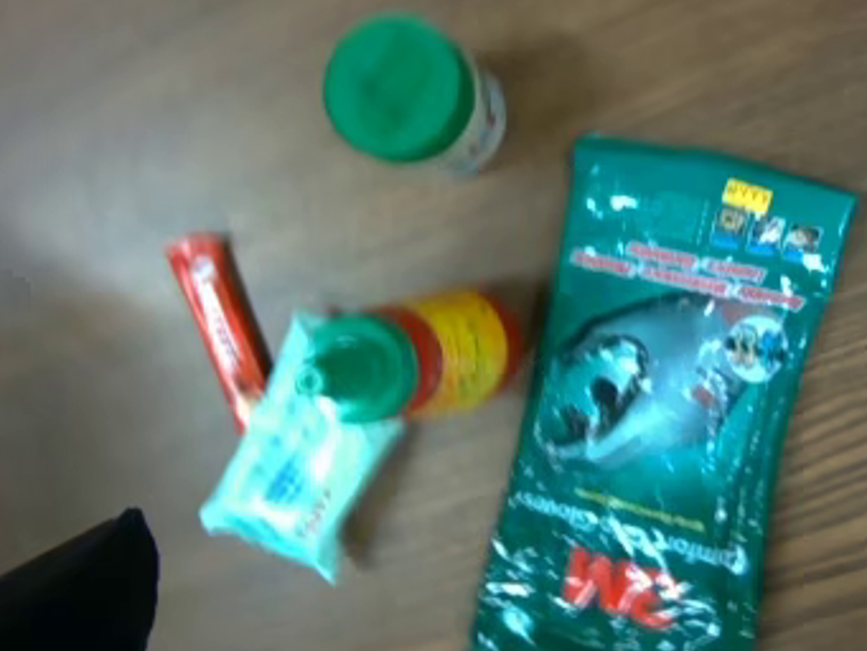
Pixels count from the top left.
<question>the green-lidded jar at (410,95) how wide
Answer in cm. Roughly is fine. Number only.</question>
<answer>6</answer>
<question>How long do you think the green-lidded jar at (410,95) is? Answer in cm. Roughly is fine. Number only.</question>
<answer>9</answer>
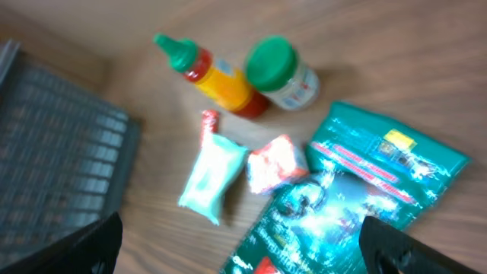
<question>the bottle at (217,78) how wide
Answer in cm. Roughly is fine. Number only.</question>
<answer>5</answer>
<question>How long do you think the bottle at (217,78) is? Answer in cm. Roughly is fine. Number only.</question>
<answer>18</answer>
